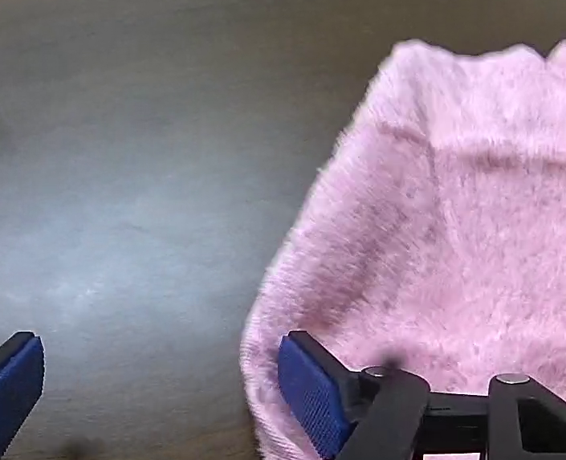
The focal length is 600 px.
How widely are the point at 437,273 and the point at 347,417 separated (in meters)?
0.09

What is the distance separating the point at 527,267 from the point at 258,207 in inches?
3.97

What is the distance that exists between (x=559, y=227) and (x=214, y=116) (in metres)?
0.15

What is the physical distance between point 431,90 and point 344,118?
0.04 metres

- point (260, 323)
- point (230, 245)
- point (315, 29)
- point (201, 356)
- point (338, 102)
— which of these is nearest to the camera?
point (260, 323)

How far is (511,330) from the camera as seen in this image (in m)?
0.17

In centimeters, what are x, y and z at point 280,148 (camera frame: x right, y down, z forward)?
(-0.1, -3.3, 24.9)

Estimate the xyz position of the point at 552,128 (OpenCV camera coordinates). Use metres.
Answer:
(0.109, -0.038, 0.221)

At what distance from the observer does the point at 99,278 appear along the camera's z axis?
0.20 metres

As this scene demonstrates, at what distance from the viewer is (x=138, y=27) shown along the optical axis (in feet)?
1.03

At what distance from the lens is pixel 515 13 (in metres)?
0.34

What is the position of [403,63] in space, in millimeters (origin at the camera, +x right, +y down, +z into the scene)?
(54, -70, 249)

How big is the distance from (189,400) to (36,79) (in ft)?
0.63

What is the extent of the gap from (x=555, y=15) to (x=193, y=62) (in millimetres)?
232

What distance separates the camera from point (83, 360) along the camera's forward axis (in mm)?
181

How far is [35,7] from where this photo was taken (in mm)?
334

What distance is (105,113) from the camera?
0.863ft

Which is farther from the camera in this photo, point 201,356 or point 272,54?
point 272,54

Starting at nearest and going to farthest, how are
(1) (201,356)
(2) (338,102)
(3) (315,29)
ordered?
(1) (201,356)
(2) (338,102)
(3) (315,29)

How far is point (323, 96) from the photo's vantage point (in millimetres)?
274

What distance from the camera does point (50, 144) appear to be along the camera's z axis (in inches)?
9.79

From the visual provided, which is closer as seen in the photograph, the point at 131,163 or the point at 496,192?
the point at 496,192
